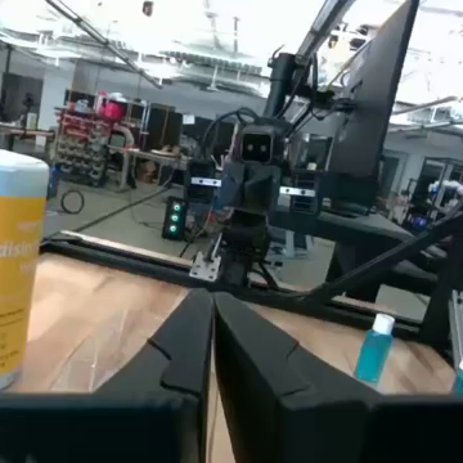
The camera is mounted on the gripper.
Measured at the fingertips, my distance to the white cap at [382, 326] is 41.2 cm.
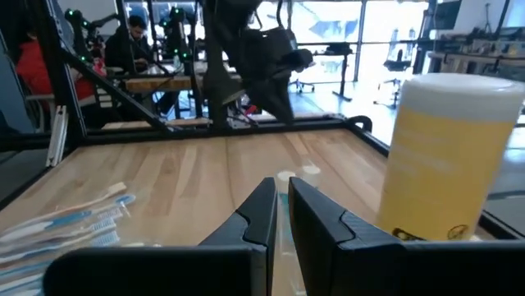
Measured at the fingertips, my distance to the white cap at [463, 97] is 22.1 cm.
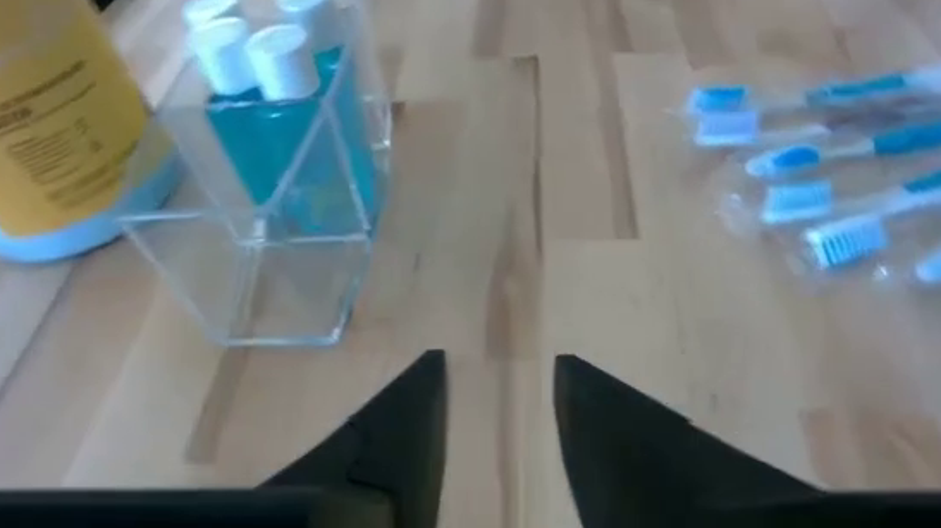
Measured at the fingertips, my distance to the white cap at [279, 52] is 14.8 cm.
